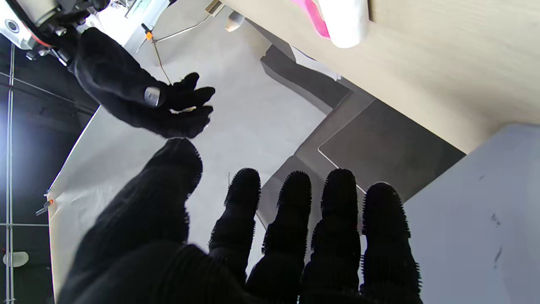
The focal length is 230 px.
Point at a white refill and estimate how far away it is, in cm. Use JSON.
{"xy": [346, 13], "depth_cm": 22.6}
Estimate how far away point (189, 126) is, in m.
0.267
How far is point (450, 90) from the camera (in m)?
0.255
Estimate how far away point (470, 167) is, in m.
0.222
